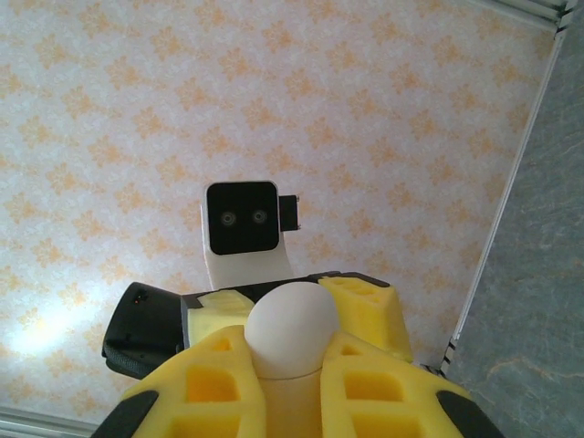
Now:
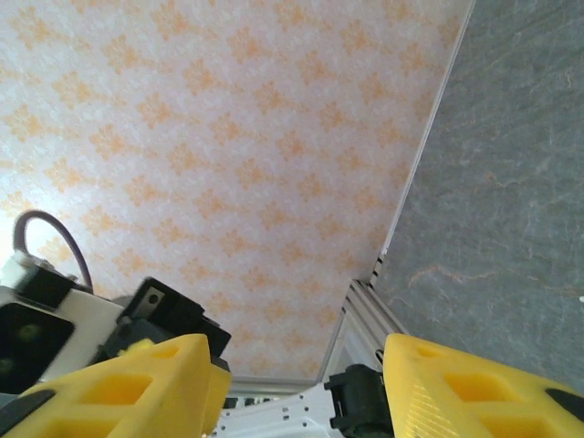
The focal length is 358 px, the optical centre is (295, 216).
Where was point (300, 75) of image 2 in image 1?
[370, 158]
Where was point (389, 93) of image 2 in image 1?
[457, 175]
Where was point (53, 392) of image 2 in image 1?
on the gripper
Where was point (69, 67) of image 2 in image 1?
[171, 152]
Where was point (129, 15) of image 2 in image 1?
[223, 110]
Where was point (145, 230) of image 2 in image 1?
hidden
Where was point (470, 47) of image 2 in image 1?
[542, 133]
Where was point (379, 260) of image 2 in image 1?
[450, 345]
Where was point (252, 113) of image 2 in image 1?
[324, 192]
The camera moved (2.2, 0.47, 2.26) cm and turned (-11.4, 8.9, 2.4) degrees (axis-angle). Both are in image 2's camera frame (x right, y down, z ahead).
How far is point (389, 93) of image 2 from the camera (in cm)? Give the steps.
Same point in image 1: (457, 175)
Lens distortion: small
With the camera's turn undone = (457, 175) rotated by (11.4, -8.9, -2.4) degrees = (396, 99)
Parallax in x = 396 - 389 = 7 px, too small to triangulate
Estimated depth ~ 68.7 cm
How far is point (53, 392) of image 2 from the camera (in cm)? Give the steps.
Same point in image 1: it moves with the camera, so can't triangulate
Estimated depth ~ 6.3 cm
